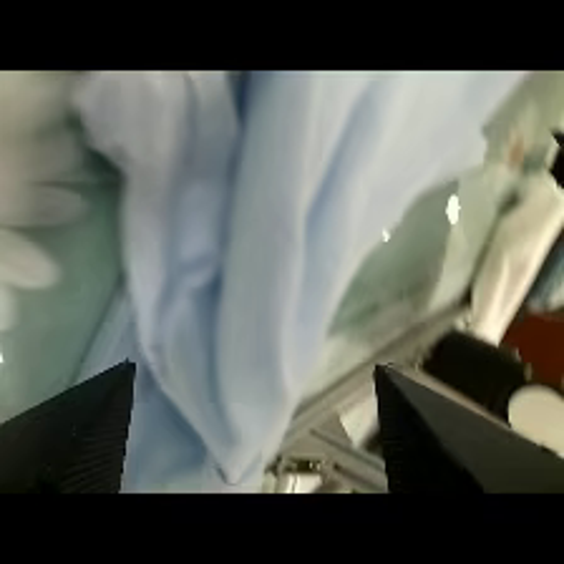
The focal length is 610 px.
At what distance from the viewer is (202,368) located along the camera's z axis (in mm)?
297

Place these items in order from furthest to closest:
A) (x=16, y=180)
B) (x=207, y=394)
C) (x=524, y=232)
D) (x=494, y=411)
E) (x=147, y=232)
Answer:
1. (x=524, y=232)
2. (x=494, y=411)
3. (x=207, y=394)
4. (x=147, y=232)
5. (x=16, y=180)

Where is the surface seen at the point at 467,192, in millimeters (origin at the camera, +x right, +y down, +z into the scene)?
(191, -93, 566)

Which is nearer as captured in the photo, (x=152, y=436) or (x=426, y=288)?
(x=152, y=436)

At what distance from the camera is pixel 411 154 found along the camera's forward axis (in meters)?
0.419

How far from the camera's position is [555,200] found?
27.98 inches

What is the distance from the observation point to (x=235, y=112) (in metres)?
0.257

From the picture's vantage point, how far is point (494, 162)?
60.2cm

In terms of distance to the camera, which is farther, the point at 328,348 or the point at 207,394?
the point at 328,348

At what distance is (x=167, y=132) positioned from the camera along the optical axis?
229 millimetres

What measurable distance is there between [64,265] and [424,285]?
1.377ft

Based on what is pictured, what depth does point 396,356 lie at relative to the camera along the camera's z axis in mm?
554

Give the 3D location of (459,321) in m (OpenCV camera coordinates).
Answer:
(0.223, 0.033, 0.685)

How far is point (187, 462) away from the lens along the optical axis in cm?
31.8

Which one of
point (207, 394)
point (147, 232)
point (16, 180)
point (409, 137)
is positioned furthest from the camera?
point (409, 137)

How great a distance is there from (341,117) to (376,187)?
0.084 metres

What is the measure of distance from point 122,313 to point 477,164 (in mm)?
426

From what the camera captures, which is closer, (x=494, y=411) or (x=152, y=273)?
(x=152, y=273)

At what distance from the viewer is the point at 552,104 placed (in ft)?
2.331

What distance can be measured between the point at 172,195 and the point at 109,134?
1.66 inches

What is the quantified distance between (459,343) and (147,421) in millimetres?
421

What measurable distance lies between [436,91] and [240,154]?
0.681 ft

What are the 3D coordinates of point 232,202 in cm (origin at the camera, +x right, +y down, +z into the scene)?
(-1.4, -4.1, 27.6)
